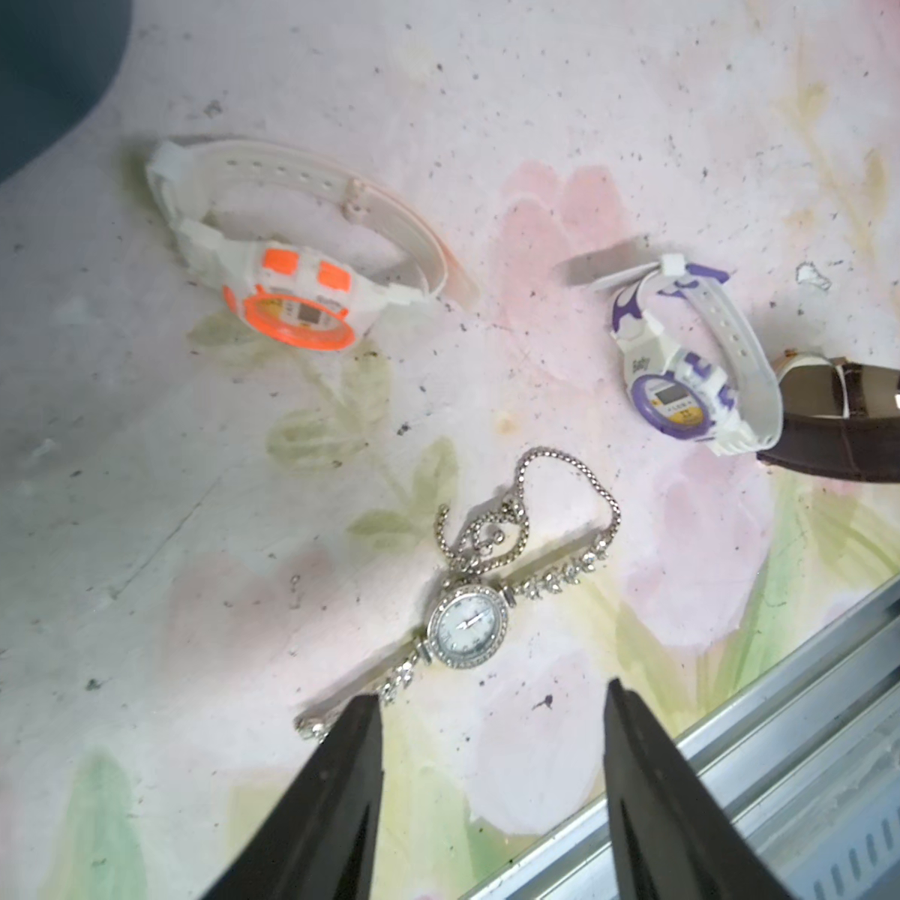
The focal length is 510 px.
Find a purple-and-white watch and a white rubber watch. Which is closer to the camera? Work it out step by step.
Purple-and-white watch: pixel (707, 404), depth ≈ 14.5 cm
White rubber watch: pixel (292, 292), depth ≈ 10.6 cm
Compare the depths: 10.6 < 14.5
Closer: white rubber watch
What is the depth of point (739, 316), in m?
0.163
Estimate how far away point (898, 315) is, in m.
0.211
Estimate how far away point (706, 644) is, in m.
0.196
